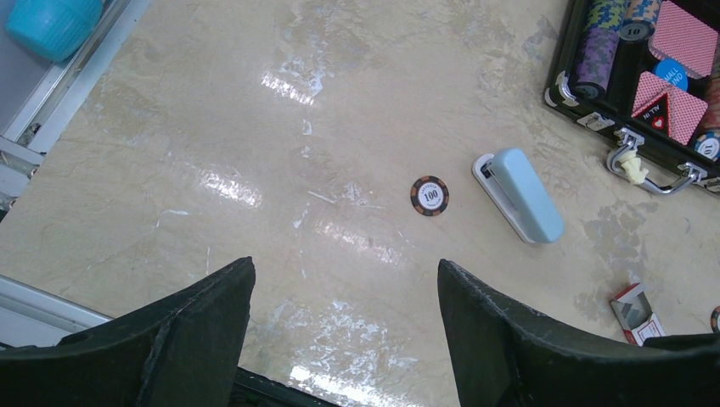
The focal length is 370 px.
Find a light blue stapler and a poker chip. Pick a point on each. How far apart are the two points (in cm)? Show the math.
Light blue stapler: pixel (503, 171), depth: about 33.3 cm
Poker chip: pixel (428, 191), depth: about 35.7 cm
Difference across the image: about 6.7 cm
Depth difference = 35.7 - 33.3 = 2.4 cm
Total distance = sqrt(difference across the image^2 + depth difference^2) = sqrt(6.7^2 + 2.4^2) = 7.1 cm
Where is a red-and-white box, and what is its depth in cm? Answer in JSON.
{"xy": [638, 320], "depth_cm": 40.3}
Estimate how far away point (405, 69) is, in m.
0.366
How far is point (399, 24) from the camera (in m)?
0.369
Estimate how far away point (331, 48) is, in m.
0.348
